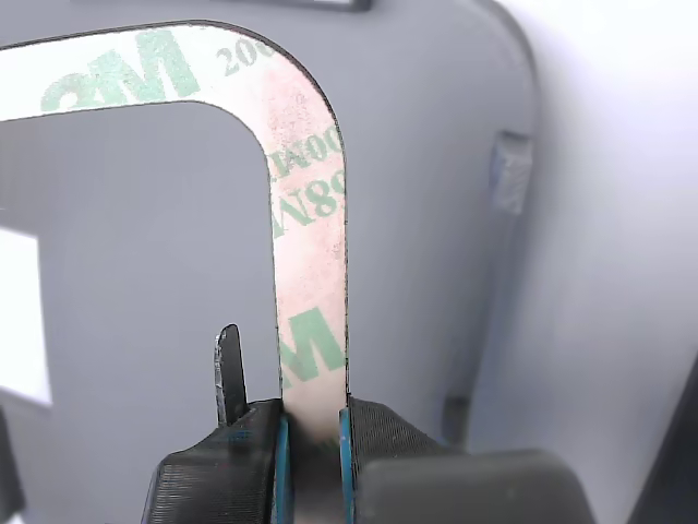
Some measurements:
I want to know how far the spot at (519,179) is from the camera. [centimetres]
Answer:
16.3 centimetres
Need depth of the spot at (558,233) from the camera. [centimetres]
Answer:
23.2 centimetres
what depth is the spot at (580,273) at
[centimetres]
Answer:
23.6 centimetres
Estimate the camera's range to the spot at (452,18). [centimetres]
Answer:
16.4 centimetres
